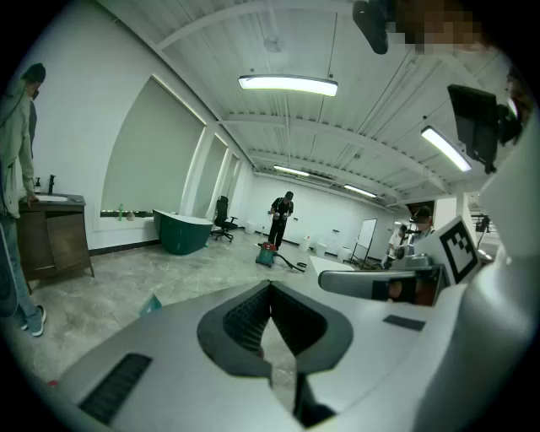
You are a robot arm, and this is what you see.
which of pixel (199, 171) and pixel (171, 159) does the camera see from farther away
Pixel (199, 171).
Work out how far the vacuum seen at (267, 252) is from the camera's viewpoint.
253 cm.
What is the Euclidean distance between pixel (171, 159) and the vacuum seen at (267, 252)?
260 cm.
